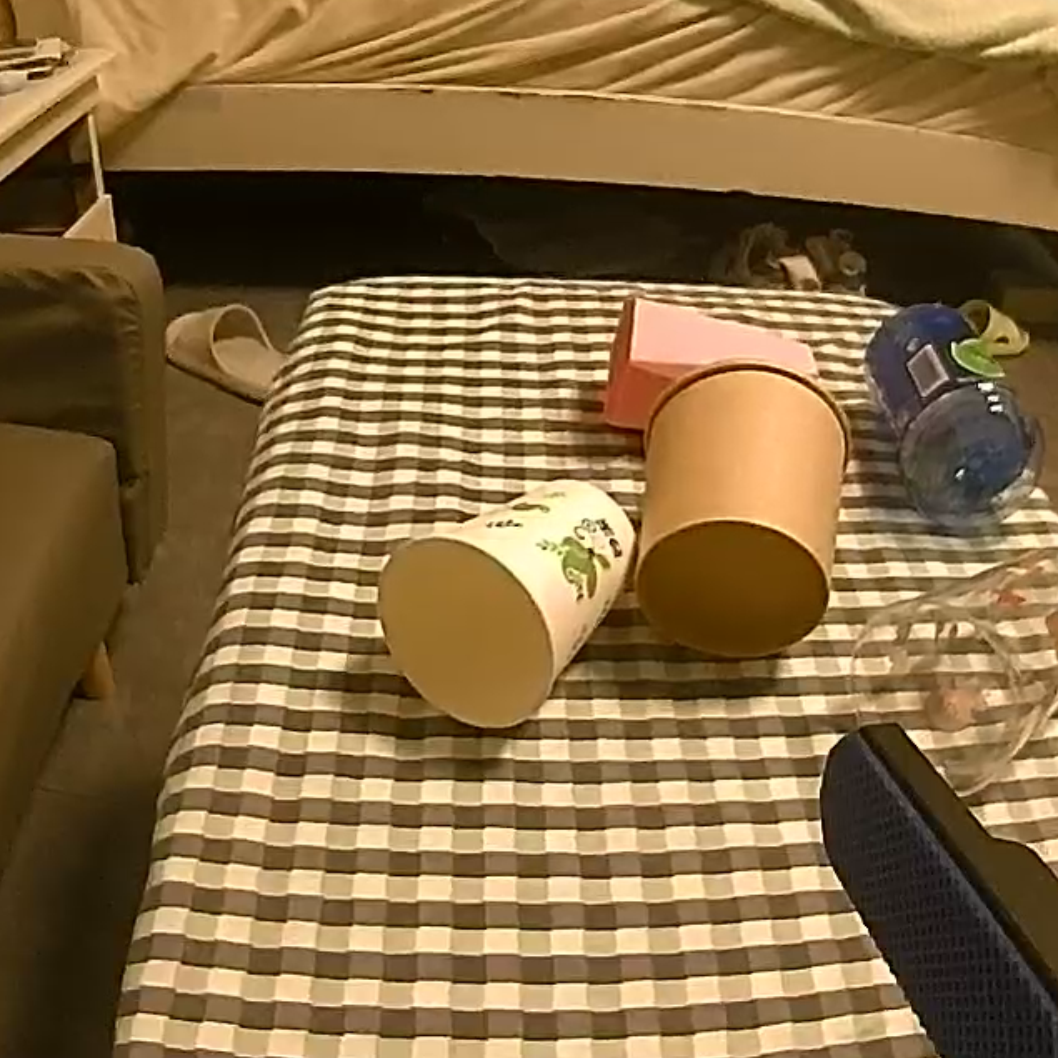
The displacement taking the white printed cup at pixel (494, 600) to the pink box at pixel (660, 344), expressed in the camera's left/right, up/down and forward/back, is 9.0 centimeters to the right, 9.4 centimeters up and 13.6 centimeters forward.
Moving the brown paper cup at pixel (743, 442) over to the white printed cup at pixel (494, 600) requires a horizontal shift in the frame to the left.
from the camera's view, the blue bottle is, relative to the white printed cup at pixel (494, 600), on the right.
